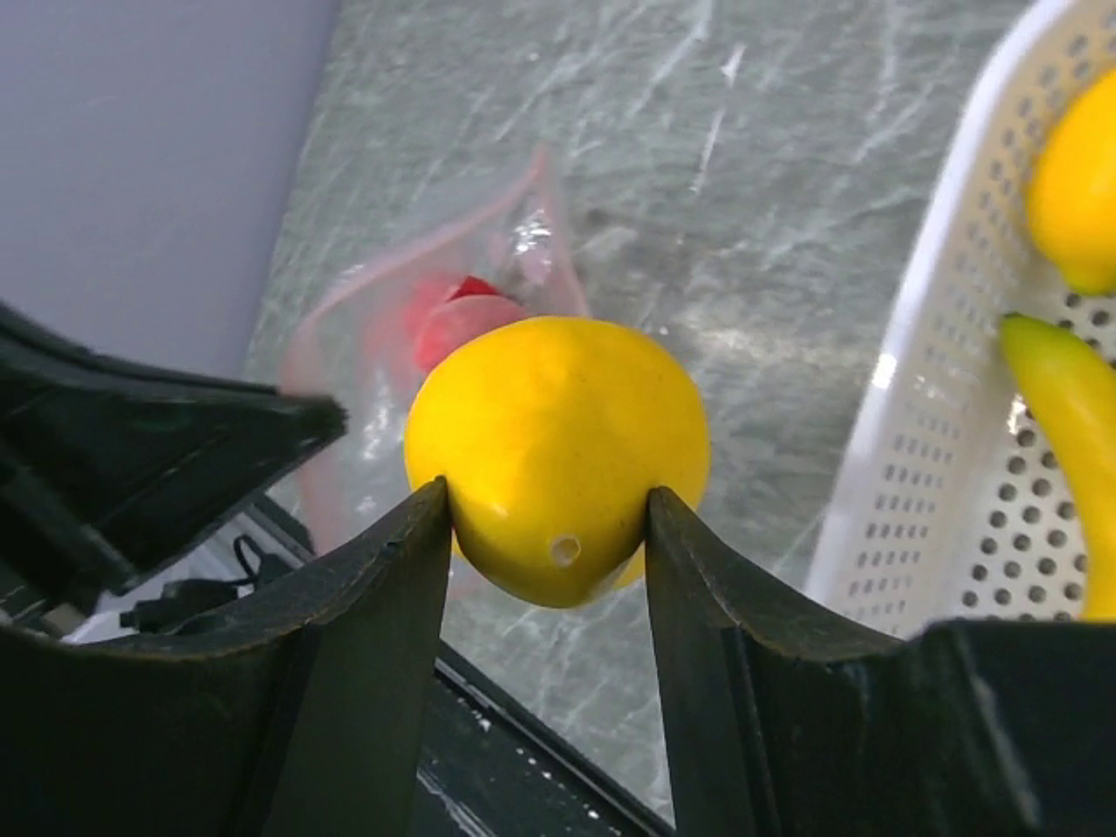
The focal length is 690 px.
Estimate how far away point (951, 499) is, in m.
0.292
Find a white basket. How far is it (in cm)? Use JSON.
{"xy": [951, 522], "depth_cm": 29.3}
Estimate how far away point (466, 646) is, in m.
0.480
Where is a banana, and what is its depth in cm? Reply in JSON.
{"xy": [1068, 384], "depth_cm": 25.0}
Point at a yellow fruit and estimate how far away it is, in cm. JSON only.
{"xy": [551, 419], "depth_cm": 14.2}
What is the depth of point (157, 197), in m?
0.673
